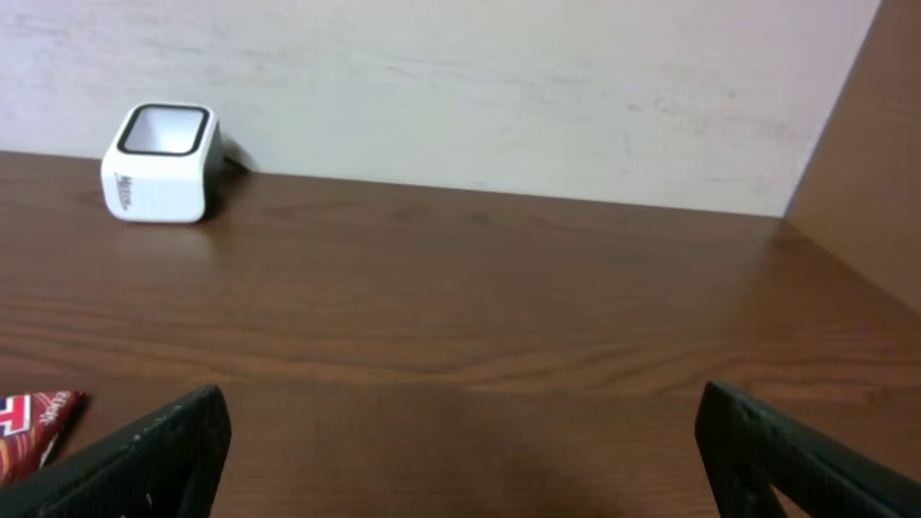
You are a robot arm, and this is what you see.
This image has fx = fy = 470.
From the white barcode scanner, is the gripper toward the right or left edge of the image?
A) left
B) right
B
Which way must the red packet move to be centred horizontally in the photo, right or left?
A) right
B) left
A
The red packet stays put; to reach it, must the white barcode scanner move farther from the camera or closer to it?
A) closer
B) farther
A
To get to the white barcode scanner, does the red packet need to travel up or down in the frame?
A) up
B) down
A
